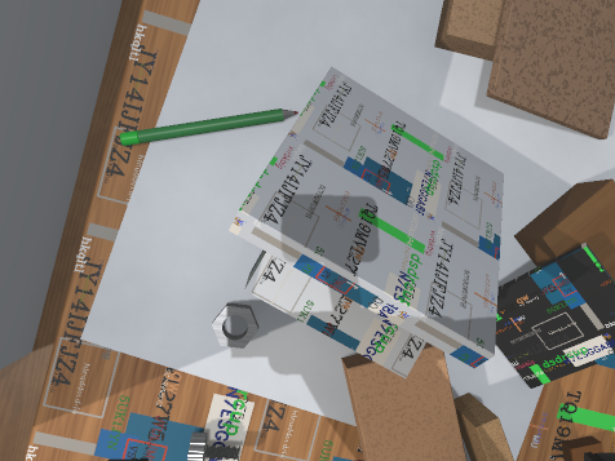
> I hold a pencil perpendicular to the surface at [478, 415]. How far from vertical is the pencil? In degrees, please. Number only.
90
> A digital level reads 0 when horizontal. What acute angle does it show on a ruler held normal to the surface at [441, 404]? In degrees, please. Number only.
90
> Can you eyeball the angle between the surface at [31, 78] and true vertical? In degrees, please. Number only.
0
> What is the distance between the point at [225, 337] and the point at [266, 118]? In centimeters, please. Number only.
17.6
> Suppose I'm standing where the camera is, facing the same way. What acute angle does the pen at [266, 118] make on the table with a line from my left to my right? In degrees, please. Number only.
10
